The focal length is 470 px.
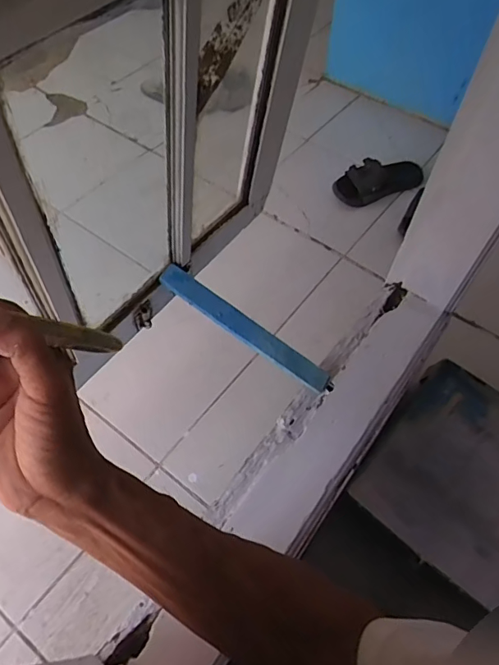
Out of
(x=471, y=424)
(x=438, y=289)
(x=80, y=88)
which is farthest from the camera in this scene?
(x=80, y=88)

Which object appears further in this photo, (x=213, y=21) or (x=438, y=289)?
(x=438, y=289)

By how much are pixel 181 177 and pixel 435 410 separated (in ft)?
2.13

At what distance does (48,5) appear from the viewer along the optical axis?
268 millimetres

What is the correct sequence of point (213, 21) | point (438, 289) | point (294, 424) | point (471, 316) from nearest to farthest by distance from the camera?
point (213, 21) < point (294, 424) < point (438, 289) < point (471, 316)

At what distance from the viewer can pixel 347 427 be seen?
620 millimetres

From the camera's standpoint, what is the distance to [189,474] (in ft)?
2.87

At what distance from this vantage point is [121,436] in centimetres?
91.7

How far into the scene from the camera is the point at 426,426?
885mm

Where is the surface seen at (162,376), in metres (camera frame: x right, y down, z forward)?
(-0.177, 0.090, 0.973)

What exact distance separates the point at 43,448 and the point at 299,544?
368 millimetres

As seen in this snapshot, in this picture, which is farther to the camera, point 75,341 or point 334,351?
point 334,351

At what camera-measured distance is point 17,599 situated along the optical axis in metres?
0.76

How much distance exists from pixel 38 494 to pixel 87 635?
615 mm

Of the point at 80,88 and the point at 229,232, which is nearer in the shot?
the point at 229,232

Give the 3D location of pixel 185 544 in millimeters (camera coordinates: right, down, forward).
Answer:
(-41, 136, 305)

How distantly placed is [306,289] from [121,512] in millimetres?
915

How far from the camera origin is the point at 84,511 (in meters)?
0.28

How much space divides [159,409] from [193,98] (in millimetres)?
680

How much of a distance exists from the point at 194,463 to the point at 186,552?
590 millimetres

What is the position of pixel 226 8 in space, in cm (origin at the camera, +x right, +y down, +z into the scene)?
(-2.0, -28.3, 41.5)

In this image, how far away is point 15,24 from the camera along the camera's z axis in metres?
0.26

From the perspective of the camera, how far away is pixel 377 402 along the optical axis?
0.64 metres
